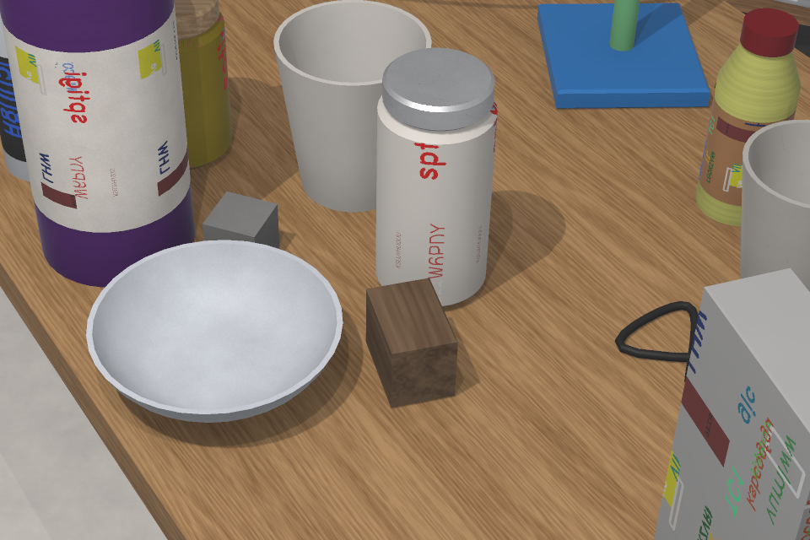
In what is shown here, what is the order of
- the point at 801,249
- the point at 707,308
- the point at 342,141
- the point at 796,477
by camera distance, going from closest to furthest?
the point at 796,477, the point at 707,308, the point at 801,249, the point at 342,141

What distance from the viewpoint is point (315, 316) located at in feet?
2.67

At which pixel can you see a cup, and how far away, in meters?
[341,108], 0.848 meters

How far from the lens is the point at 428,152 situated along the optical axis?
0.77 meters

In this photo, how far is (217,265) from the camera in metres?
0.84

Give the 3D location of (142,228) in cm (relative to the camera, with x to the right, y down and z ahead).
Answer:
(-14.4, -2.3, 83.5)

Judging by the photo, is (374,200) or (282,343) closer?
(282,343)

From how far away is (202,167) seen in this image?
94.1 cm

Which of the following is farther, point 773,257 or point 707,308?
point 773,257

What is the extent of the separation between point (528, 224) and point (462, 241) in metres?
0.10

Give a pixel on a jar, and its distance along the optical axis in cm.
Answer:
(435, 171), 77.9 cm

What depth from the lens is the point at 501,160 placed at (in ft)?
3.12

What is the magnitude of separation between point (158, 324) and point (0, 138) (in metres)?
0.21

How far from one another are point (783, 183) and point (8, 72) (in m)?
0.45

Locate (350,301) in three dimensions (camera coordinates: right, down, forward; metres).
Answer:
(-0.030, 0.018, 0.851)

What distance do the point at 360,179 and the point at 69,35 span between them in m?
0.21

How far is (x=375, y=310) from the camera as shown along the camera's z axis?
78.7cm

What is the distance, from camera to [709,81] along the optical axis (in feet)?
3.36

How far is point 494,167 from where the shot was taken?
94.7 cm
